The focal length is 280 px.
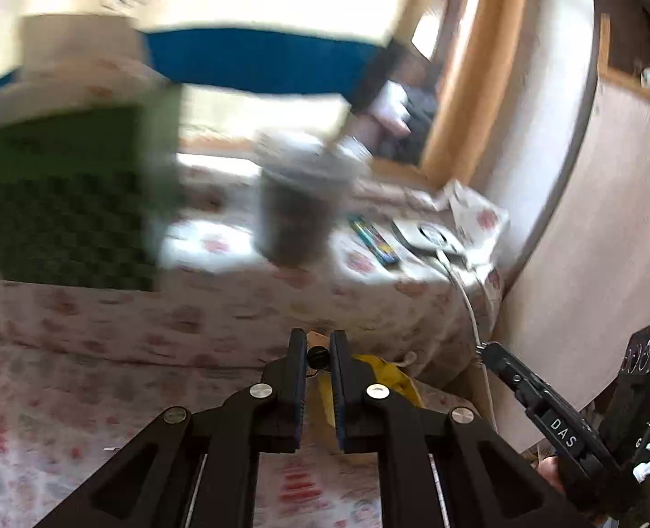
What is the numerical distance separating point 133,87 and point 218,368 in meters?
0.282

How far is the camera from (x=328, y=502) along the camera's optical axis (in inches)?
7.48

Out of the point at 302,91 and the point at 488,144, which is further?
the point at 488,144

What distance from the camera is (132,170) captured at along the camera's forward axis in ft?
0.384

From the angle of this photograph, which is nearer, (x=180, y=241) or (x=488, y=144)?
(x=180, y=241)

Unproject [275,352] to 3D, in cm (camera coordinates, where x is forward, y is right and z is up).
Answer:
(29.0, -5.4, -9.7)

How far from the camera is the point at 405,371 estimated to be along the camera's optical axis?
14.38 inches

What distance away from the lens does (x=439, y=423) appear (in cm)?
6.7

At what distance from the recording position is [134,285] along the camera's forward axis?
0.166 meters

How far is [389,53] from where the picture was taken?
14.0 centimetres

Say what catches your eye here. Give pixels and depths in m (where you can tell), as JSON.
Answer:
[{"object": "low table", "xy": [207, 307], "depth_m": 0.225}, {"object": "yellow-lined jewelry box", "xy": [388, 373], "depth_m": 0.291}, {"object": "grey cup", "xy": [297, 207], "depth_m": 0.211}, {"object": "green checkered box", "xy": [66, 202]}, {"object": "cable", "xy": [471, 312]}]

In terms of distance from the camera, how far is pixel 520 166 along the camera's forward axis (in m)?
0.305

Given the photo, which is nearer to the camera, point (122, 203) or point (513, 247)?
point (122, 203)

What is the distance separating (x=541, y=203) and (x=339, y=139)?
0.286 meters

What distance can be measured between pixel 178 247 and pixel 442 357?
0.410 m

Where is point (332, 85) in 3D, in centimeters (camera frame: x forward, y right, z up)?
(18.1, 0.7, 13.7)

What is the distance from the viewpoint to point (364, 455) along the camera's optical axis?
0.694 ft

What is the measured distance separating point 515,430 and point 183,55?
576 millimetres
